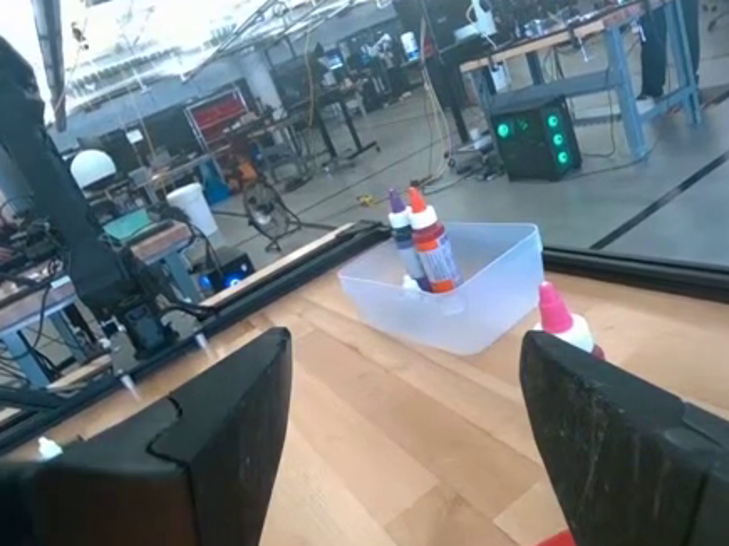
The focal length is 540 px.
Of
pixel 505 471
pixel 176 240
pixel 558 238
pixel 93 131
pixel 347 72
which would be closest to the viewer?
pixel 505 471

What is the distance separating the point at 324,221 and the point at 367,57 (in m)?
1.661

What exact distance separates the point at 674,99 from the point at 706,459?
4.092 metres

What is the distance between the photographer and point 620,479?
74 millimetres

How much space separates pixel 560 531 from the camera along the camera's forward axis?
0.924 ft

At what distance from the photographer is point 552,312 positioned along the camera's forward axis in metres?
0.269

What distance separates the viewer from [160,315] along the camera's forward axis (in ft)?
2.456

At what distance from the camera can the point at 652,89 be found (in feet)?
11.482

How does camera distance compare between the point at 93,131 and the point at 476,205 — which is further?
the point at 93,131

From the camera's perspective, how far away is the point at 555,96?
3378mm

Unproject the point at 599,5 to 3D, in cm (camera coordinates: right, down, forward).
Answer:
(141.9, -161.8, 327.4)

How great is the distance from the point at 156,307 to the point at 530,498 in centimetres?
57.8

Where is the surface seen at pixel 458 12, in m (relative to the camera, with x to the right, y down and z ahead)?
(0.644, -1.792, 3.717)

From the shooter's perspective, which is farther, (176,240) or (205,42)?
(205,42)

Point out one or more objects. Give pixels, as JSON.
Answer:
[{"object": "clear plastic box", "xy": [458, 290]}]

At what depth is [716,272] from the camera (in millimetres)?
412

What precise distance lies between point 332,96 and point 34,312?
3.505 m

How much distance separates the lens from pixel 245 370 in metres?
0.083
